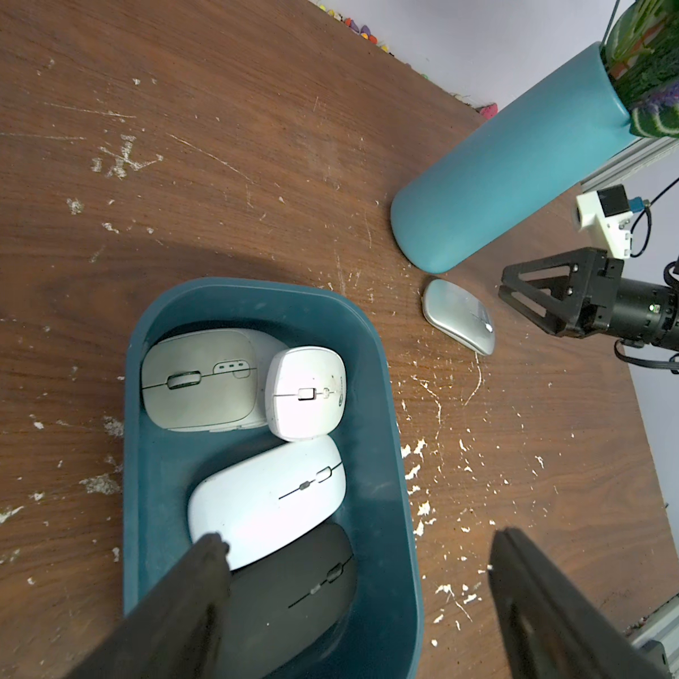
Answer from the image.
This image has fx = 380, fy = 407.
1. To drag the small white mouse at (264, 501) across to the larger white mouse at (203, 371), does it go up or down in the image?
up
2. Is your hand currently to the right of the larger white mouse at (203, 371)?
yes
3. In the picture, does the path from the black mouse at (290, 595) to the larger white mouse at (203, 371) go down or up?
up
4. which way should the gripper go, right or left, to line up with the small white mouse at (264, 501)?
left
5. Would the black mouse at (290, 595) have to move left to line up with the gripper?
no
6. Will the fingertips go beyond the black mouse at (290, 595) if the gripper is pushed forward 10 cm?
yes
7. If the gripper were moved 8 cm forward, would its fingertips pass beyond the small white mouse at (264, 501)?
no
